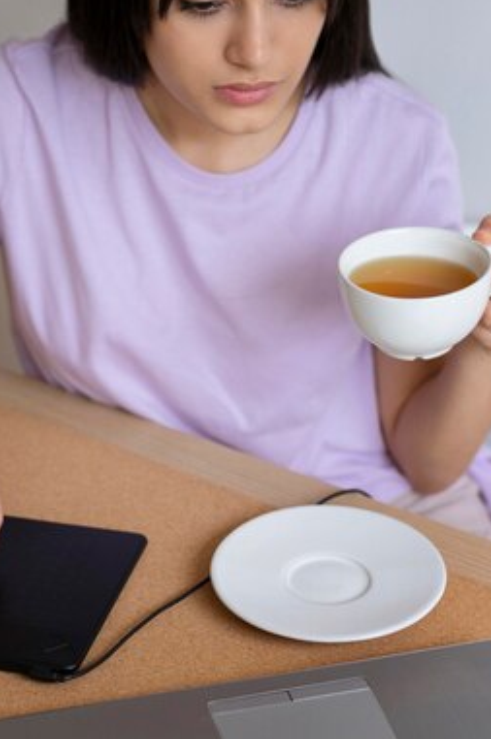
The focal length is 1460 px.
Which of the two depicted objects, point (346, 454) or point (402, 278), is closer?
point (402, 278)

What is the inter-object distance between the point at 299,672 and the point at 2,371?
57cm

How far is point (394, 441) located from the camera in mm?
1515

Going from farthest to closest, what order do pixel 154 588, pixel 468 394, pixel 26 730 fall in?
1. pixel 468 394
2. pixel 154 588
3. pixel 26 730

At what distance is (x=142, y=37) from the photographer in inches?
52.2

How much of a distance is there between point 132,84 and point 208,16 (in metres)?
0.19

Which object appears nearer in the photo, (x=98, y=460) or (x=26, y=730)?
(x=26, y=730)

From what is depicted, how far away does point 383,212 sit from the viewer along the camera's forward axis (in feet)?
4.72

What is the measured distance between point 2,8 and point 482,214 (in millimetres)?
742

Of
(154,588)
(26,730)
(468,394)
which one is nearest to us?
(26,730)

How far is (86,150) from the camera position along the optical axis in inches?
56.9

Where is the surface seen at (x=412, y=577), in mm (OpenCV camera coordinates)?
(125, 156, 1103)

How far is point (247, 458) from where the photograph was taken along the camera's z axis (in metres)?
1.29

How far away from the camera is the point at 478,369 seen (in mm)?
1329

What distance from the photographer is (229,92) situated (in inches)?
50.1

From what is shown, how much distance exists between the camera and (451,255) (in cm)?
117

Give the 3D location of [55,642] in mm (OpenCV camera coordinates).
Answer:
(-135, 194, 1036)

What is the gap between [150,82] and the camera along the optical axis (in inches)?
56.3

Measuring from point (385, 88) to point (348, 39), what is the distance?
0.10 meters

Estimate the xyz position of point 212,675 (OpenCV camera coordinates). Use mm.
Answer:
(-23, 210, 1005)

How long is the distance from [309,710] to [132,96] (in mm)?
706

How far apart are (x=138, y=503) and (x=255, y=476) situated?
0.35 feet

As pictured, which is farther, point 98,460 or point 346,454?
point 346,454
